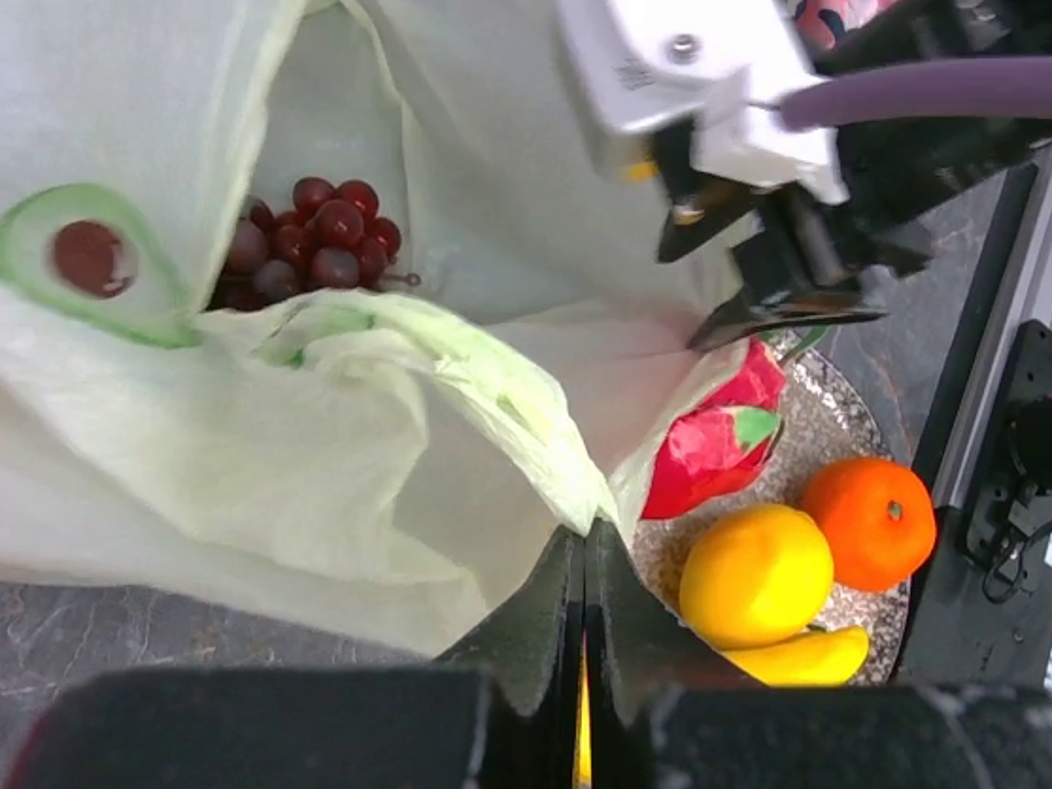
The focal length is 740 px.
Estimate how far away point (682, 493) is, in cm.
31.8
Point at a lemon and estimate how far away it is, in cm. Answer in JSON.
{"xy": [758, 576], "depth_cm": 34.8}
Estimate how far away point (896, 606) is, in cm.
43.4
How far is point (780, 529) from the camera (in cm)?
36.0
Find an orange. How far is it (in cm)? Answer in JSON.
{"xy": [871, 504], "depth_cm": 38.8}
